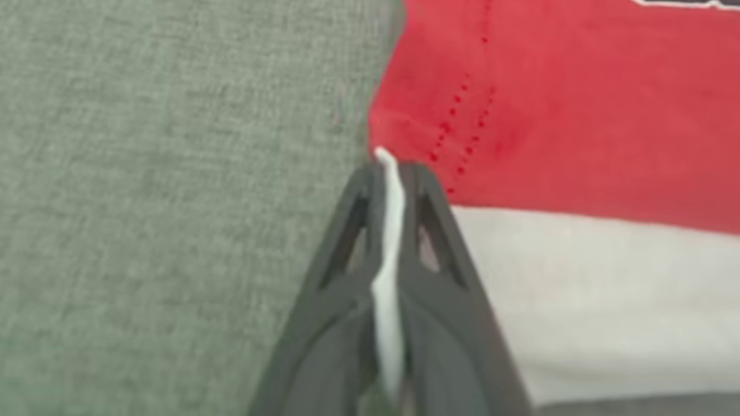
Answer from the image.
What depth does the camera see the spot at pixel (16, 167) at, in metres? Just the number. 0.111
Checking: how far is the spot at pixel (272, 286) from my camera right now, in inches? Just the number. 4.1
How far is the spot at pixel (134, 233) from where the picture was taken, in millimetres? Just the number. 107
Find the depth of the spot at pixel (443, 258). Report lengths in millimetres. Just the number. 93
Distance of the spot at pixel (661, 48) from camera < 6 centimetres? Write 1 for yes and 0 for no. 0
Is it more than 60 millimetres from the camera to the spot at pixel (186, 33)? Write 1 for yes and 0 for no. 1
